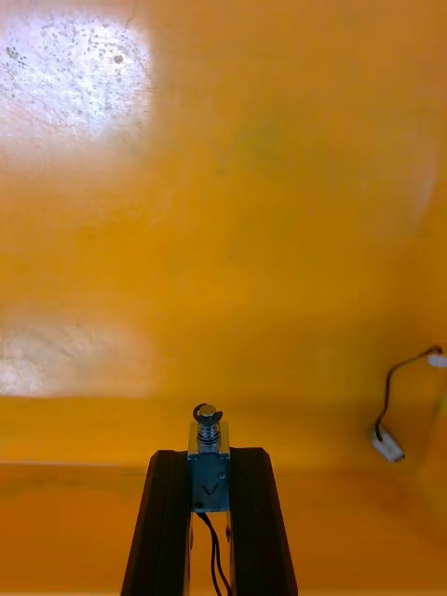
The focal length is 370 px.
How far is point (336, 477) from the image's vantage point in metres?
0.22

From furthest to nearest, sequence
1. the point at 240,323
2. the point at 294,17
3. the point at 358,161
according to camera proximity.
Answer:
the point at 240,323
the point at 358,161
the point at 294,17

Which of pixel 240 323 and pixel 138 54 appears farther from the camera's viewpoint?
pixel 240 323

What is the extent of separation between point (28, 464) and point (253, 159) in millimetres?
214

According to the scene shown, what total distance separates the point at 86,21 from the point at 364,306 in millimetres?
173

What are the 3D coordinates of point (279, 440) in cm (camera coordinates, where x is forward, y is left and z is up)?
(21.7, -3.9, -9.0)

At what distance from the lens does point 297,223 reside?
0.551 feet

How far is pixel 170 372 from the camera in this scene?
196 millimetres

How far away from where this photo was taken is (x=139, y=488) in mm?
209

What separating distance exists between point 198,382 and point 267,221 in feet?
0.31

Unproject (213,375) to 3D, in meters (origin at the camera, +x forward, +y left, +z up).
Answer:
(0.198, 0.000, -0.047)

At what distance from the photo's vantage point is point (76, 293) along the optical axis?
0.18 m

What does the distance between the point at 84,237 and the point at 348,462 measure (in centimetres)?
20.1

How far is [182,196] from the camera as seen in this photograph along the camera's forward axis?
16.2 cm

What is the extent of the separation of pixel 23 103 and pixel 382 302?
18.5cm

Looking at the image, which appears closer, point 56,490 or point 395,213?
point 395,213

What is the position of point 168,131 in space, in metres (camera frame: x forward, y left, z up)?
(0.152, 0.019, 0.066)

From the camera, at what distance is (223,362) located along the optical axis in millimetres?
195

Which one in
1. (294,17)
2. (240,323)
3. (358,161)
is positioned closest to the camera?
(294,17)

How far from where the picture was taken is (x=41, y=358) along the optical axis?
190 millimetres

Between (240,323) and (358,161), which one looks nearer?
(358,161)

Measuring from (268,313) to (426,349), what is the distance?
90 millimetres

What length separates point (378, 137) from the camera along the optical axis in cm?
15.5
